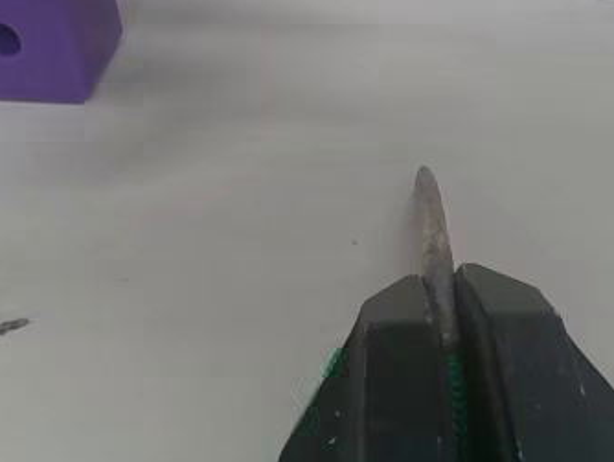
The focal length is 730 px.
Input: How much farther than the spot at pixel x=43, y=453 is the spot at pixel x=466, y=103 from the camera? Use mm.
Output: Depth difference is 55 mm.
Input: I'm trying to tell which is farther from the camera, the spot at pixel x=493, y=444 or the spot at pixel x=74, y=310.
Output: The spot at pixel x=74, y=310 lies farther out.
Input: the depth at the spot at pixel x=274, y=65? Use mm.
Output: The camera is 172 mm from the spot at pixel x=274, y=65.
